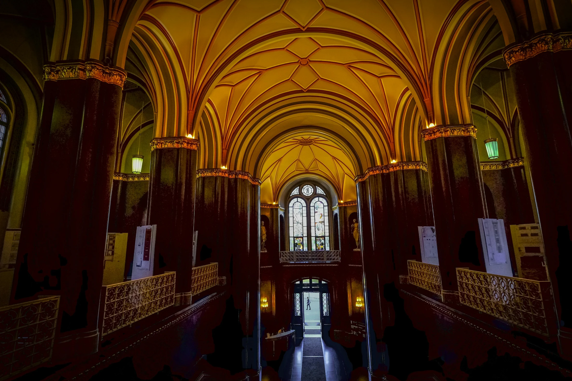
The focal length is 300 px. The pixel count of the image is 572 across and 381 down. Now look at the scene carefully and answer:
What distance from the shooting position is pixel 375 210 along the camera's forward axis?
39.2 ft

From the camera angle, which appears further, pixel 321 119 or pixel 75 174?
pixel 321 119

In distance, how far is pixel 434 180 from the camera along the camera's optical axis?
717 cm

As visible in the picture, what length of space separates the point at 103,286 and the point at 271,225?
1729 cm

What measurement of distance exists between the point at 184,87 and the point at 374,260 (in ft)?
31.4

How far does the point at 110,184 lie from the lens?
4685 mm

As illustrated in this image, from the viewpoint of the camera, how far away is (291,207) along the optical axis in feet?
78.4

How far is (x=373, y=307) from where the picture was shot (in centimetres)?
1229

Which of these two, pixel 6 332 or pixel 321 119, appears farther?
pixel 321 119

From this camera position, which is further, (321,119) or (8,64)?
(321,119)

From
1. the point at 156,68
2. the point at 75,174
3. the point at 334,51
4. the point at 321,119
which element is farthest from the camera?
the point at 321,119

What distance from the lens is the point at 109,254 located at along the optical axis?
25.6ft

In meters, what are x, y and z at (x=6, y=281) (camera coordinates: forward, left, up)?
(5.93, 5.38, -1.75)

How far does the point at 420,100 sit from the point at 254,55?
209 inches

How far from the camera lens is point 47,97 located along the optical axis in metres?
4.56

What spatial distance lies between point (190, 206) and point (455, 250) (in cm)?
643

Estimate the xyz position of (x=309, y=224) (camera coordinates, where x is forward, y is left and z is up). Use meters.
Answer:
(23.38, -1.87, -2.60)

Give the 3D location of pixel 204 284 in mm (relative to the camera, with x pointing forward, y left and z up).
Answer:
(9220, 2471, -2851)

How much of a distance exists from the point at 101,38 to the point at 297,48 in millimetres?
6351

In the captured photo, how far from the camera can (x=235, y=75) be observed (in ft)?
34.7

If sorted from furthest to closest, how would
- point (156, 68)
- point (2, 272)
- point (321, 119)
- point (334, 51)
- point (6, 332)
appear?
1. point (321, 119)
2. point (334, 51)
3. point (156, 68)
4. point (2, 272)
5. point (6, 332)

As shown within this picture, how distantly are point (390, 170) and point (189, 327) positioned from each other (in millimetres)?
8718

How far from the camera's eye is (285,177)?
22.7m
